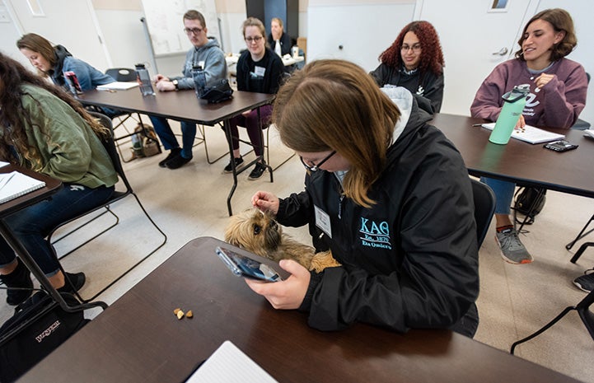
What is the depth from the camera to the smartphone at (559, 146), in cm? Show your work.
Edge pixels: (545, 148), (577, 144)
Actual span across the view ≈ 16.2 cm
Apparent span = √((577 − 545)² + (148 − 144)²) = 32 px
Focal length ≈ 270 px
Depth = focal length × actual span ÷ apparent span = 270 × 16.2 ÷ 32 = 136.7 cm
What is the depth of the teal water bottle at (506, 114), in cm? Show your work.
Edge pixels: (518, 85), (500, 144)
Actual span across the view ≈ 31.3 cm
Apparent span = √((518 − 500)² + (144 − 85)²) = 62 px
Depth = focal length × actual span ÷ apparent span = 270 × 31.3 ÷ 62 = 136.3 cm
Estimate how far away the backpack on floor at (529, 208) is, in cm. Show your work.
Edge pixels: (529, 187), (529, 225)
Actual span across the view ≈ 30.6 cm
Apparent span = 225 − 187 = 38 px
Depth = focal length × actual span ÷ apparent span = 270 × 30.6 ÷ 38 = 217.4 cm
